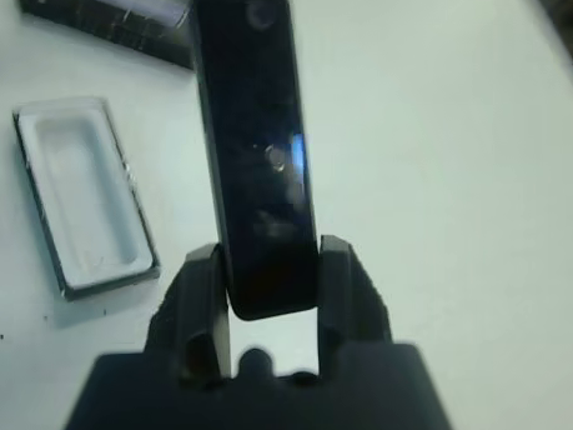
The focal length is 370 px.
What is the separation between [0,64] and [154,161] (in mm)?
104

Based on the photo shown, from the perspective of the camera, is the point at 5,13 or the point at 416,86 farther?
the point at 416,86

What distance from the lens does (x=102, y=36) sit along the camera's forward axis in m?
0.253

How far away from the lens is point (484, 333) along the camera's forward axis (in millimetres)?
297

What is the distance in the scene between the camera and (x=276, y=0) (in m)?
0.106

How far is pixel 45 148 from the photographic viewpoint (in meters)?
0.205

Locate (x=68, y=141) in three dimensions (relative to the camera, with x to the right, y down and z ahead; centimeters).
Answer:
(-12.4, -4.1, 21.1)

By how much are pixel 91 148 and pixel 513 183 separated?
0.361 meters

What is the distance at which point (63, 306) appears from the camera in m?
0.190

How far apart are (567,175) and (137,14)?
0.426 meters

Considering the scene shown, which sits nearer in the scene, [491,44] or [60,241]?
[60,241]

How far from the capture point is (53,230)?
0.604 ft

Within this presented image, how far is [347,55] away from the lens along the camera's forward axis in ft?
1.111

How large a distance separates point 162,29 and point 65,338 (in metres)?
0.200

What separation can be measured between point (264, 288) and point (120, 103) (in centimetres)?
19.3

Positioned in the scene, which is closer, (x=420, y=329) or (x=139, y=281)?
(x=139, y=281)

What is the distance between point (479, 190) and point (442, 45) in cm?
15.2

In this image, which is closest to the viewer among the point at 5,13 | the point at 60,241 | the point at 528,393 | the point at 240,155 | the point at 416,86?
the point at 240,155

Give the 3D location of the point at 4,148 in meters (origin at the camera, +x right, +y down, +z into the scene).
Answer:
(-0.160, -0.038, 0.207)

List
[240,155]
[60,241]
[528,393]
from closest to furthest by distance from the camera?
1. [240,155]
2. [60,241]
3. [528,393]

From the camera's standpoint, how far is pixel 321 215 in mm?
273

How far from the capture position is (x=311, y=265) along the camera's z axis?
10.8 cm

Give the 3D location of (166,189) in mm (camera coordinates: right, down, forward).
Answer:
(-76, -16, 235)
